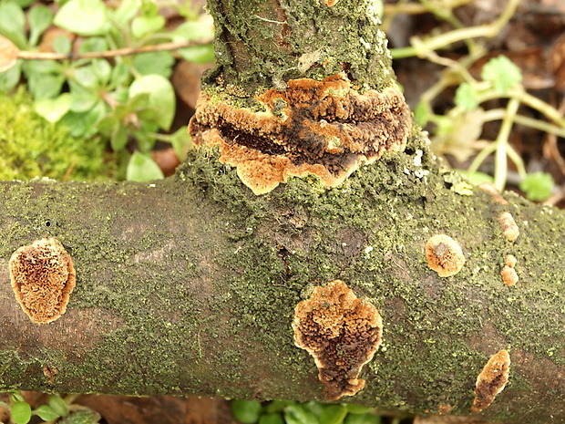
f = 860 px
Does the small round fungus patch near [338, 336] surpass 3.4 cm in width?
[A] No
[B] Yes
A
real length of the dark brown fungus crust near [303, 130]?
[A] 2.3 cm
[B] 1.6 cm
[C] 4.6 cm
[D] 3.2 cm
C
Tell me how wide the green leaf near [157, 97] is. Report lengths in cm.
0.8 cm
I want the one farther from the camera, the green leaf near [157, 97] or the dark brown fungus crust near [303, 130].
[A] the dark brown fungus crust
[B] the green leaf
B
